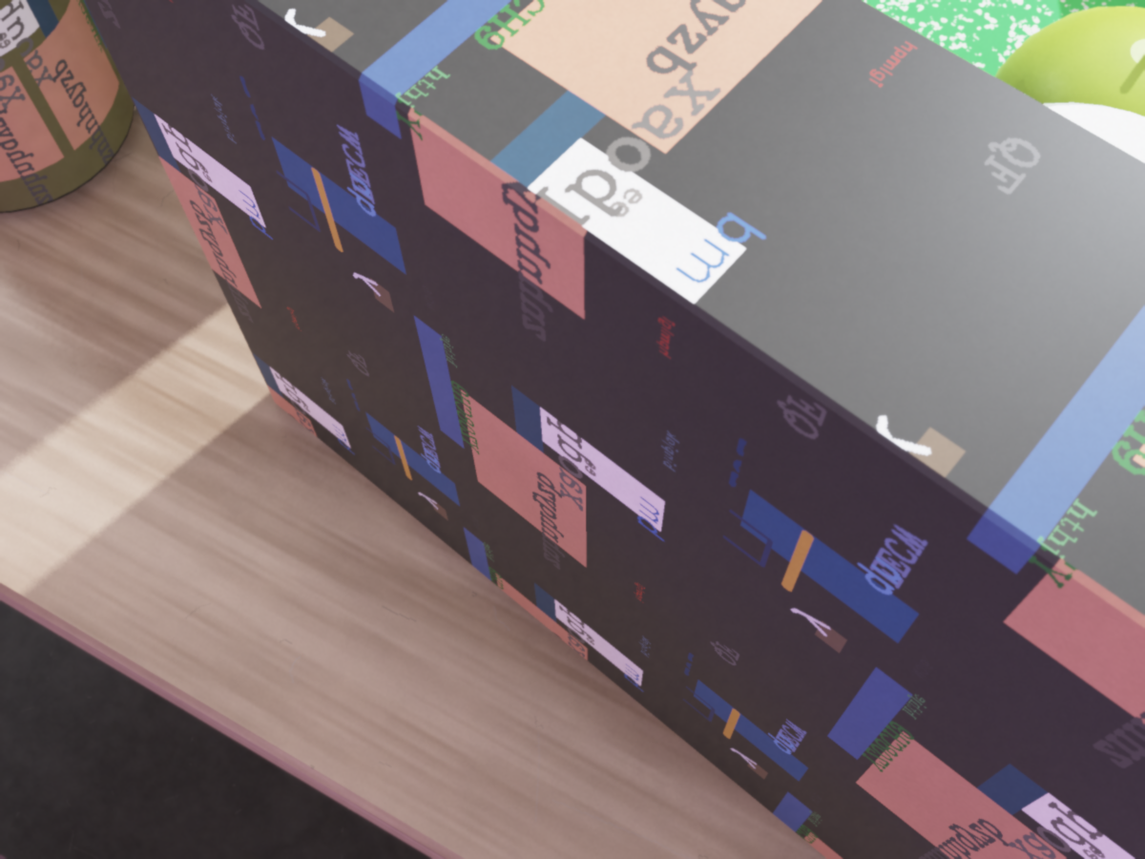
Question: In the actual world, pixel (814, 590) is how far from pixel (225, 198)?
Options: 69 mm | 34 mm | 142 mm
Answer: 142 mm

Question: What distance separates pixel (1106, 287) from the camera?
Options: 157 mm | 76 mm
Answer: 157 mm

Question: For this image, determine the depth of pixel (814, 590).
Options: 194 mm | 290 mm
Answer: 194 mm

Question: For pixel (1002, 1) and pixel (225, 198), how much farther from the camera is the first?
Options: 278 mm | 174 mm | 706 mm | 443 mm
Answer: 174 mm

